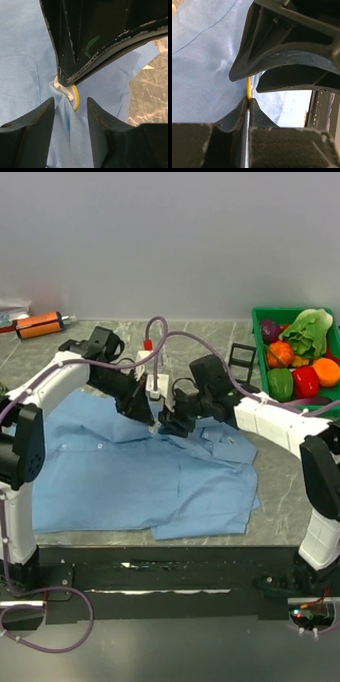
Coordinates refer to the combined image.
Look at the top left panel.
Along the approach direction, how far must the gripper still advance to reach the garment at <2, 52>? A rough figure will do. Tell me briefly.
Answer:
Roughly 11 cm.
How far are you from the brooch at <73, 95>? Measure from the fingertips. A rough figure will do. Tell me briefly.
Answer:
2 cm away.
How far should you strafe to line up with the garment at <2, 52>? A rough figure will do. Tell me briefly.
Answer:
About 12 cm left, I think.
